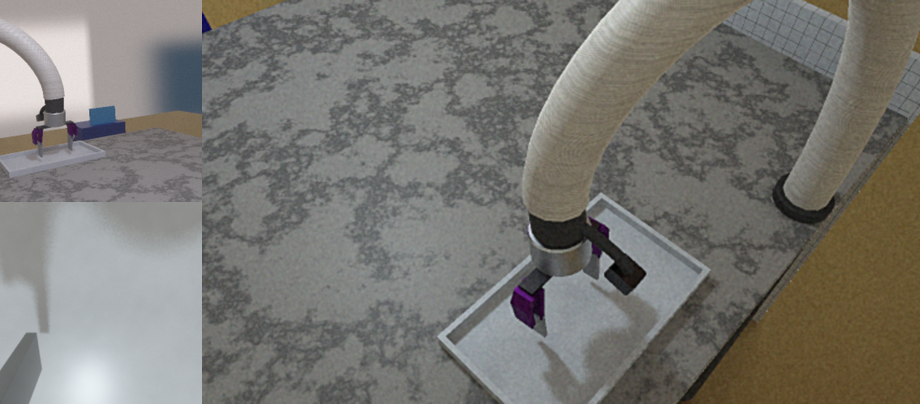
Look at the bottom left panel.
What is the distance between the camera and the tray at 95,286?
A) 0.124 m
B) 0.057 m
A) 0.124 m
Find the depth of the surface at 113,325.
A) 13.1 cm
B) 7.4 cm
A) 13.1 cm
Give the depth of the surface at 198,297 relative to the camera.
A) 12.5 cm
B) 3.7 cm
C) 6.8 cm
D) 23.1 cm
A) 12.5 cm
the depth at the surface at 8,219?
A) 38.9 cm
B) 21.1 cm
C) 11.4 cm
C) 11.4 cm
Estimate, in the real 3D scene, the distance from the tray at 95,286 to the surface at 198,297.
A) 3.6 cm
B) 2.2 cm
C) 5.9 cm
C) 5.9 cm
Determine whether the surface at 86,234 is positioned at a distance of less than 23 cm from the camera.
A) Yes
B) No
A) Yes
